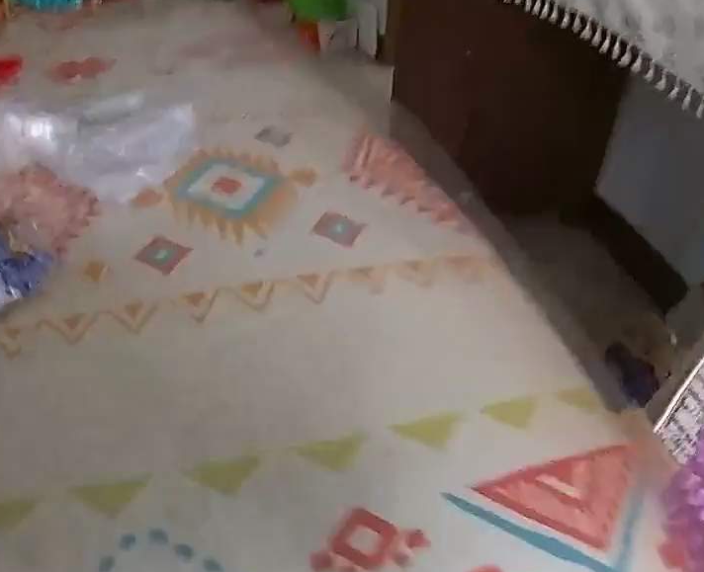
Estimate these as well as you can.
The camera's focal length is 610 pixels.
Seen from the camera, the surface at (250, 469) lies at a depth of 13.4 cm.
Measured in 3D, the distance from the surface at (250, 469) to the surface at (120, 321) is 6.0 cm.
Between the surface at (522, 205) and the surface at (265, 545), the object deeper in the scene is the surface at (522, 205).
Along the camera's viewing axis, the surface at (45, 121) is 24.4 cm out.
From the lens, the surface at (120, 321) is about 16.2 cm away.
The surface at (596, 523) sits 14.0 cm from the camera.
